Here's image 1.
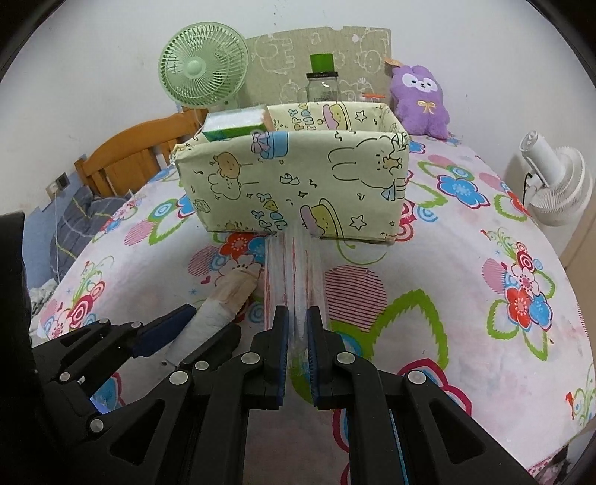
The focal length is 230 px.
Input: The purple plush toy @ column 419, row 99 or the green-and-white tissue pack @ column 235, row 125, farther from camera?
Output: The purple plush toy
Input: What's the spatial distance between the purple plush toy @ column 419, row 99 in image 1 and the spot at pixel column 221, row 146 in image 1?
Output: 0.474 m
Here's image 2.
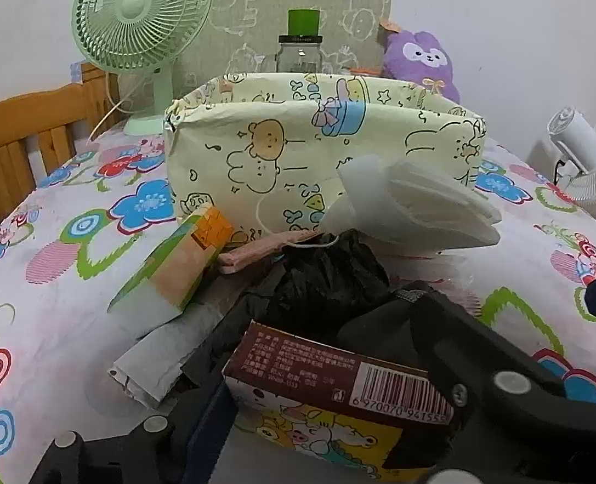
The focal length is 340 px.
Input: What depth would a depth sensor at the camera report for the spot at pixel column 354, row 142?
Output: 0.184 m
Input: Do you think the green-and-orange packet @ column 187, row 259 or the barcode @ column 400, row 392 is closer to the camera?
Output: The barcode
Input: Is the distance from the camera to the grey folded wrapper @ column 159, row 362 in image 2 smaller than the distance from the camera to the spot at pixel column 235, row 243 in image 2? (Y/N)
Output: Y
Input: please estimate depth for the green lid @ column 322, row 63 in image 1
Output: 0.360 m
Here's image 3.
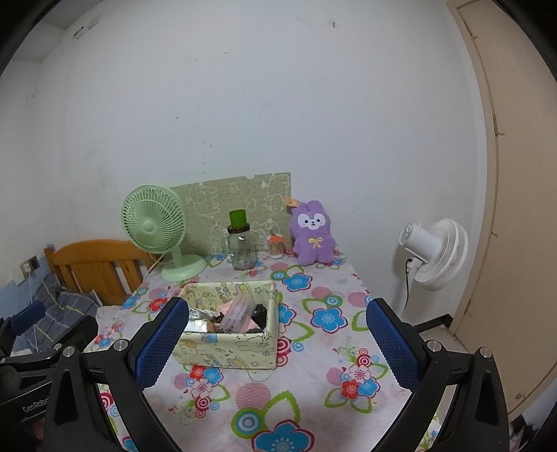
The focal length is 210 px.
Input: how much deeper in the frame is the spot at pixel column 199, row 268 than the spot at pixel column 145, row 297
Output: 0.143 m
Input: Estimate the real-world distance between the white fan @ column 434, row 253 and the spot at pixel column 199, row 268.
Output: 0.841 m
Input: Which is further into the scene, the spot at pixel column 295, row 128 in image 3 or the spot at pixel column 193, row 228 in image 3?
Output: The spot at pixel column 193, row 228 in image 3
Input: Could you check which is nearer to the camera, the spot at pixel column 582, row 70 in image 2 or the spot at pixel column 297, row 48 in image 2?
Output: The spot at pixel column 297, row 48 in image 2
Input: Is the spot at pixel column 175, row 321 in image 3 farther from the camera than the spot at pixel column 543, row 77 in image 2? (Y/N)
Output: N
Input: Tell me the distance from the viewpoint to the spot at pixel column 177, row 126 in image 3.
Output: 0.633 m
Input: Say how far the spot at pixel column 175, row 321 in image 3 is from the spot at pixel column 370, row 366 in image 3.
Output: 0.352 m
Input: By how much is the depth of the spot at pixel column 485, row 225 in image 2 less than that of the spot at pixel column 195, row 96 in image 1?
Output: 0.233 m
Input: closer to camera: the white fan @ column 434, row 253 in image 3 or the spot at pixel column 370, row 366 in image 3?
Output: The spot at pixel column 370, row 366 in image 3
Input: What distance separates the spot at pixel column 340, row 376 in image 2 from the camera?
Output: 0.090 m
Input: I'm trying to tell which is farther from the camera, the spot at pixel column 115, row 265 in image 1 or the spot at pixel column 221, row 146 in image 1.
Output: The spot at pixel column 115, row 265 in image 1
